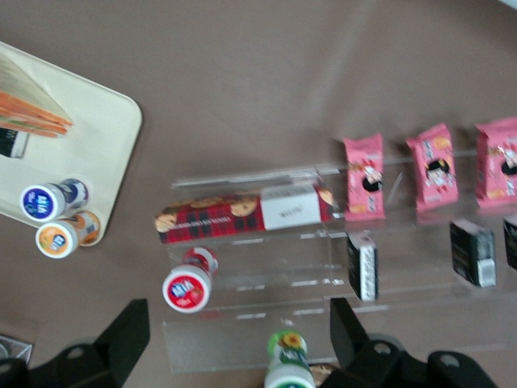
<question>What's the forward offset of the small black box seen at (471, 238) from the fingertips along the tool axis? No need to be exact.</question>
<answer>23cm.</answer>
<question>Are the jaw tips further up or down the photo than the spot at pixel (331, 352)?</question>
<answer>Up.</answer>
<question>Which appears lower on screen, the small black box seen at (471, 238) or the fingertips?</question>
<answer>The fingertips.</answer>
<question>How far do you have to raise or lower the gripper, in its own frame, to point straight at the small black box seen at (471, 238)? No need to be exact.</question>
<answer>3cm down.</answer>
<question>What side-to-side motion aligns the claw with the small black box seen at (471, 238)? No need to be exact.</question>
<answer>27cm right.</answer>
